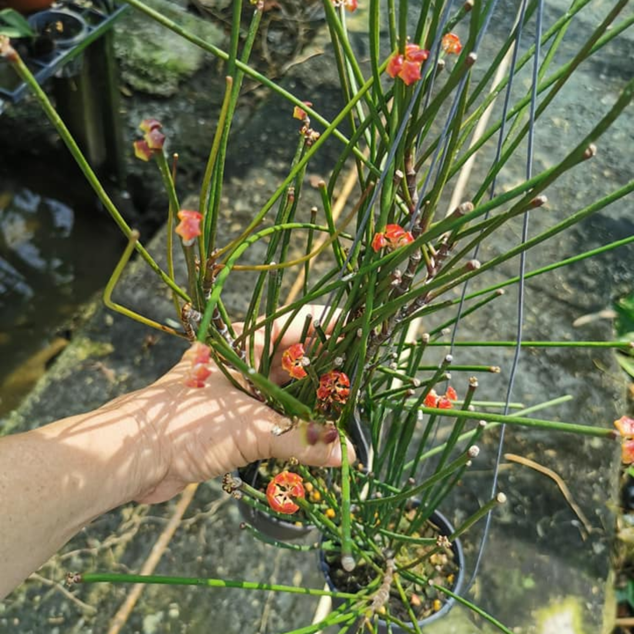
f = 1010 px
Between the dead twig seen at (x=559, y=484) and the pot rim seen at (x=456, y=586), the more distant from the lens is the dead twig.
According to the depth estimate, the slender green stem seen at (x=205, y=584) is 63.0 cm from the camera.
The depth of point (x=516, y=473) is 99.7 cm.
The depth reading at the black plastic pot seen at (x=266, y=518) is 81.9 cm.
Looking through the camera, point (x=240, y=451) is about 72.0 cm away.
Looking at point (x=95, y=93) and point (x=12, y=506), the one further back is point (x=95, y=93).
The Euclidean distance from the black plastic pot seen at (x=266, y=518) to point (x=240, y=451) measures 12.1 cm.
